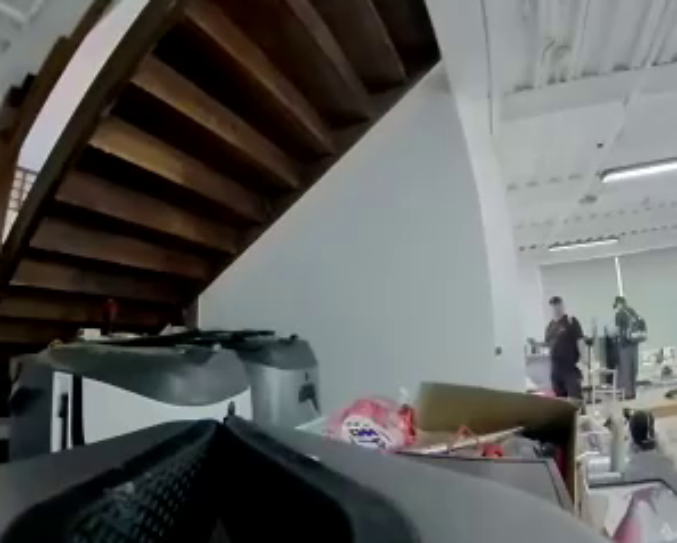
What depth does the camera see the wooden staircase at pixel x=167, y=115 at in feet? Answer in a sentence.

I'd estimate 3.9 feet.

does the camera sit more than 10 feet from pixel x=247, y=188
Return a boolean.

false

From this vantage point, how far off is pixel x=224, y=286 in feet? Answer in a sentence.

It's about 7.5 feet away.

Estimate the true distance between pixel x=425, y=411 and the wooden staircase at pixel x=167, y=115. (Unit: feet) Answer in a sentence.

It comes to 5.0 feet.

